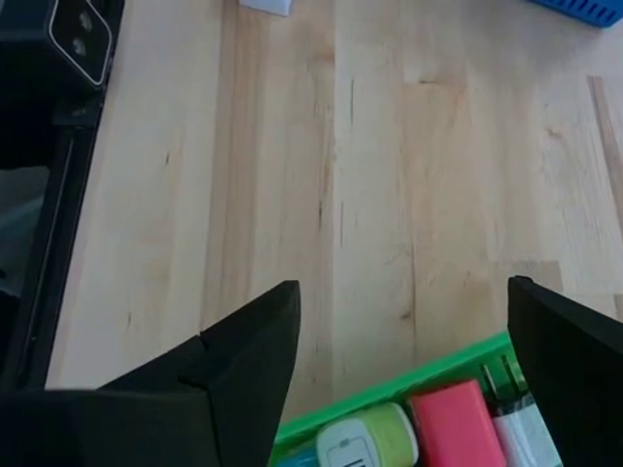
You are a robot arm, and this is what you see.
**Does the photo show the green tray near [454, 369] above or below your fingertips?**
below

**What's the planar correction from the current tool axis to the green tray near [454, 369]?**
right: 2.6 cm and down: 7.0 cm

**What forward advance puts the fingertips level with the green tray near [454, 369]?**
6.1 cm

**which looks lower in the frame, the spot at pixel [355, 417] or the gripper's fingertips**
the spot at pixel [355, 417]

